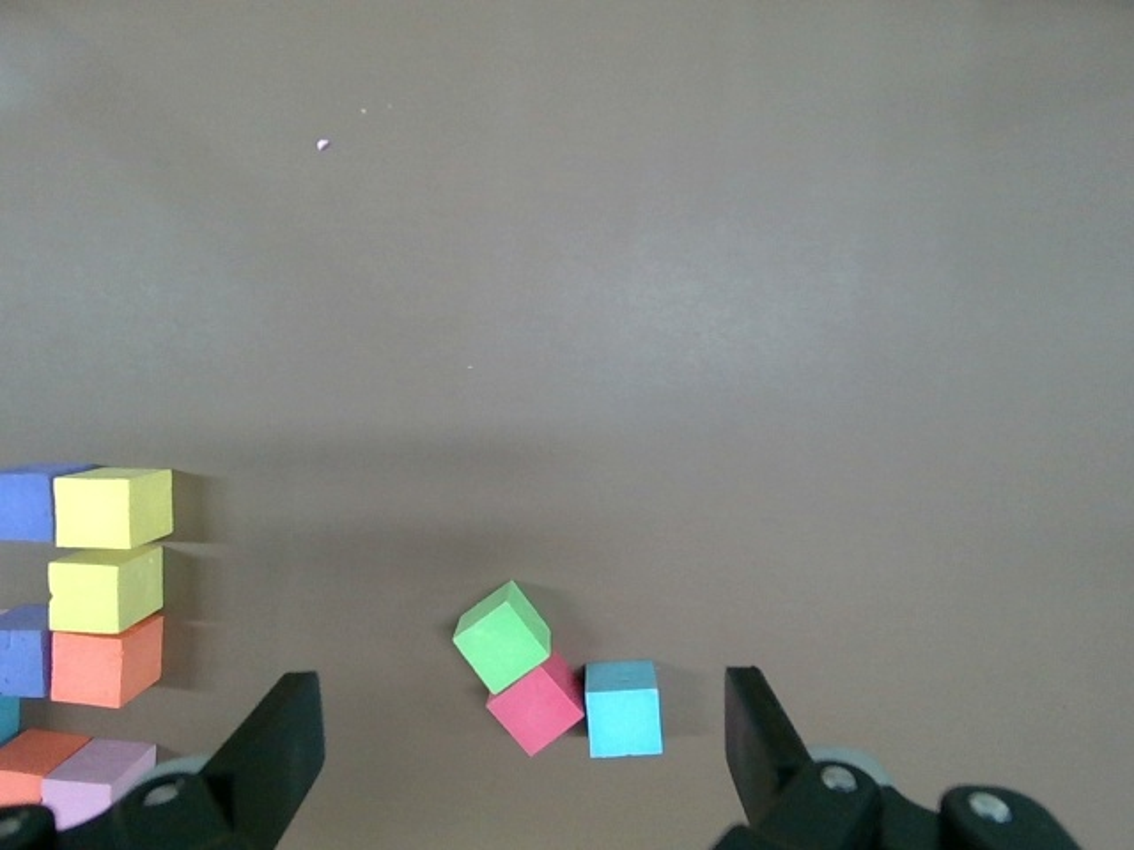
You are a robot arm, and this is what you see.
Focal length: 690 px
In the photo, the yellow block @ (x=108, y=509) appears, relative to the pink block @ (x=537, y=709), more to the left.
The answer for where the pink block @ (x=537, y=709) is vertically in the image relative to the yellow block @ (x=108, y=509) is down.
Compared with the yellow block @ (x=108, y=509), the light blue cube @ (x=624, y=703) sits to the right in the photo.
Looking at the image, the yellow block @ (x=108, y=509) is positioned relative to the light blue cube @ (x=624, y=703) in this vertical direction: up.
To be in the horizontal centre of the wrist-camera image, the orange block @ (x=103, y=672) would need to be nudged to the right.
The way the orange block @ (x=103, y=672) must go, vertically in the frame, to land at the yellow block @ (x=108, y=509) is up.
